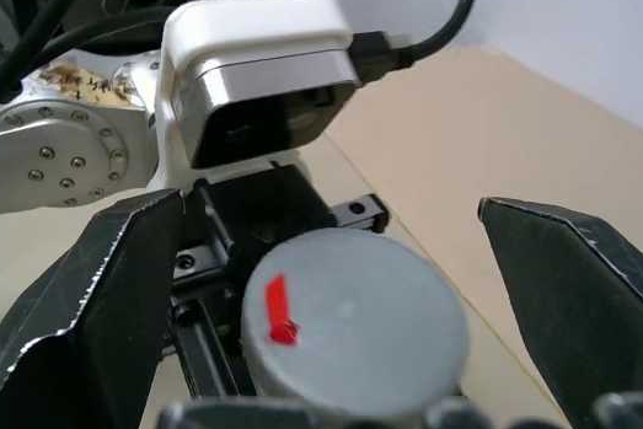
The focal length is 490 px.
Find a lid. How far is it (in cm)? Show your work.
Pixel: (353, 322)
Opposite edges: (242, 300), (466, 356)
Span in the image = √((466 − 242)² + (356 − 300)²) = 231 px
Real span ≈ 4.9 cm
Distance = focal length × real span / span in the image = 490 × 4.9 / 231 = 10.4 cm
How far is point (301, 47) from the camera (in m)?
0.121
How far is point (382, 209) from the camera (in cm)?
17.0
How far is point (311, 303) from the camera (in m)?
0.107
